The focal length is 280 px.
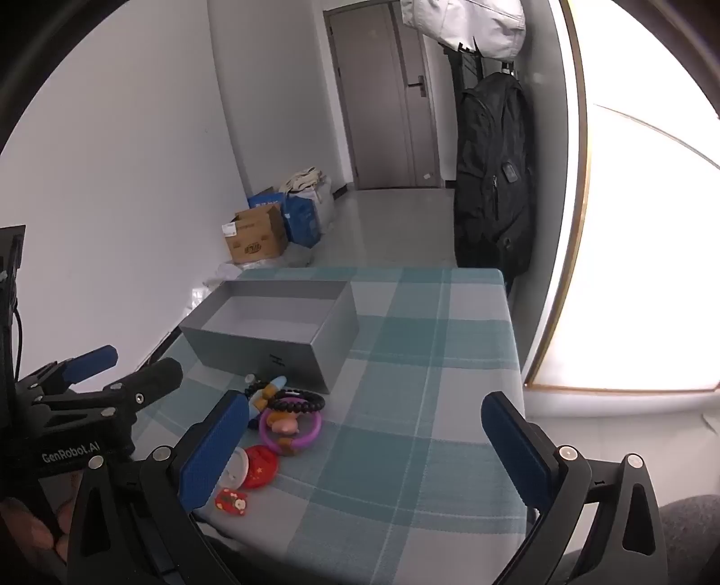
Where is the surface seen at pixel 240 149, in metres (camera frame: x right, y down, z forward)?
(-0.702, -0.901, 1.220)

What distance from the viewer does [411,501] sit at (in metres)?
0.157

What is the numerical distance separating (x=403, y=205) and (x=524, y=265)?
64.86 inches

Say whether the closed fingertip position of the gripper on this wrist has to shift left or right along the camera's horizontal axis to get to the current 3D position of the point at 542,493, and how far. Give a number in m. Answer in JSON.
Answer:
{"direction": "right", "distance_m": 0.047}

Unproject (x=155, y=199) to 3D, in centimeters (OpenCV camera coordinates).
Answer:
(-87.0, -46.8, 82.1)

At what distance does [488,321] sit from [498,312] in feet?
0.070

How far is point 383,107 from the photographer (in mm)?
1950

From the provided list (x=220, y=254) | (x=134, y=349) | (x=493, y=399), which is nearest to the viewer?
(x=493, y=399)

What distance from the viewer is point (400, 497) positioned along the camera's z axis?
16.1cm

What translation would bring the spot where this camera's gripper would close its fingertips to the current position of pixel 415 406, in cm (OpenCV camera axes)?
(3.9, 4.2, 9.3)

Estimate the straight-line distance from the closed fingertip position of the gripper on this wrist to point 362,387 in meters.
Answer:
0.122

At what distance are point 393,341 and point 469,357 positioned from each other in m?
0.080

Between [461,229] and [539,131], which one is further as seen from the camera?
[461,229]

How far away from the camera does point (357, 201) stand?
7.291 feet

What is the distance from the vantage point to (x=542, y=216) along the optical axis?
0.397 m

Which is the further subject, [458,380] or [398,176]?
[398,176]

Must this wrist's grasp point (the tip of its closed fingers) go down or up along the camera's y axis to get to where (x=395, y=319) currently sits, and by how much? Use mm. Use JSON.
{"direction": "up", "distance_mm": 29}

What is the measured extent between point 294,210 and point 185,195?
1.912ft

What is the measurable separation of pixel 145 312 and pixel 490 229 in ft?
3.968

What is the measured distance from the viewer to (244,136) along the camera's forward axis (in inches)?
47.99

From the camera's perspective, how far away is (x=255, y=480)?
173 millimetres

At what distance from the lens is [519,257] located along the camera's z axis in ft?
1.603

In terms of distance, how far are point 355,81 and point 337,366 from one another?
263.4cm

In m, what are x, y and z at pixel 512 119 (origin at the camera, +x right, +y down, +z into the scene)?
(0.255, -0.340, 0.350)

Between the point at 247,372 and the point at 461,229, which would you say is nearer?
the point at 247,372

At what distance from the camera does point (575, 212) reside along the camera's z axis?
11.27 inches

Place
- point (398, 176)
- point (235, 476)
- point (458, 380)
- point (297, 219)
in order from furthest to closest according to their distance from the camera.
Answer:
1. point (398, 176)
2. point (297, 219)
3. point (458, 380)
4. point (235, 476)
